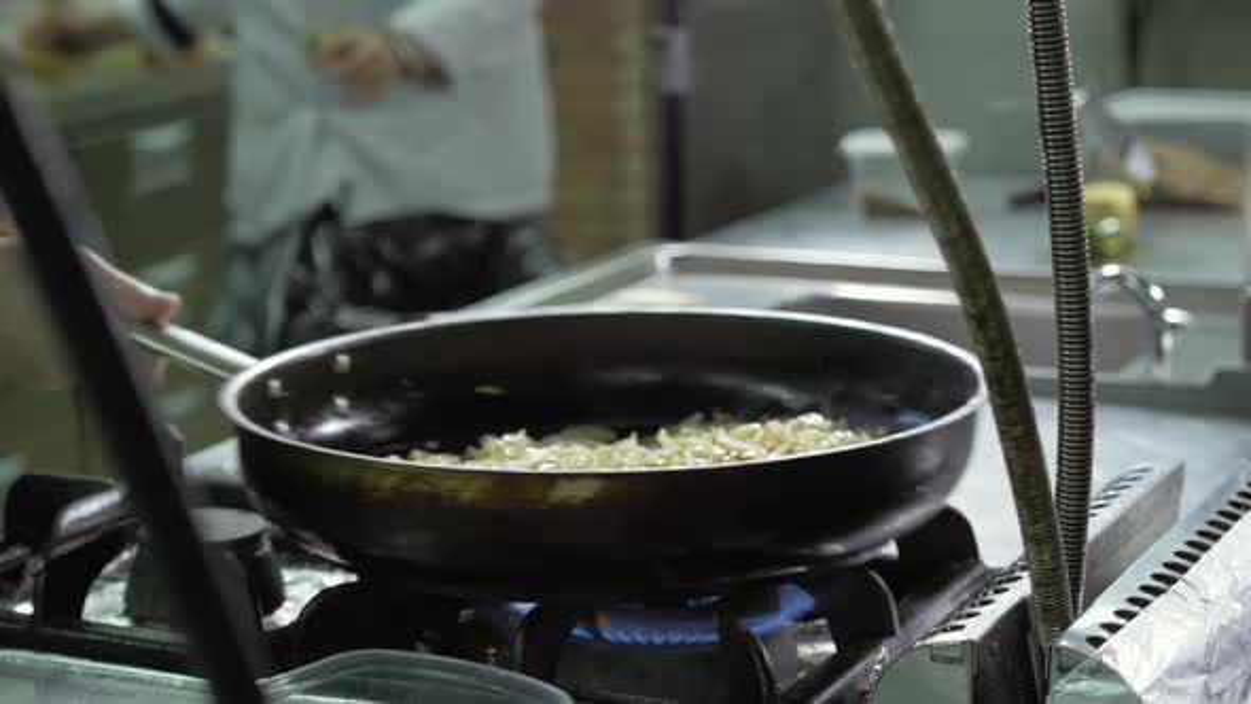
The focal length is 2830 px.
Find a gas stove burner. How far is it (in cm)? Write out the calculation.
Pixel: (688, 620)
Edge pixels: (518, 616), (815, 605)
Span in the image = √((815 - 518)² + (616 - 605)²) = 297 px
Physical span ≈ 12.2 cm
Depth = focal length · physical span / span in the image = 2830 · 12.2 / 297 = 116.2 cm
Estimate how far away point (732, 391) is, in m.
1.397
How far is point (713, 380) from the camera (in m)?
1.403
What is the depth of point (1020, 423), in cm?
102.2
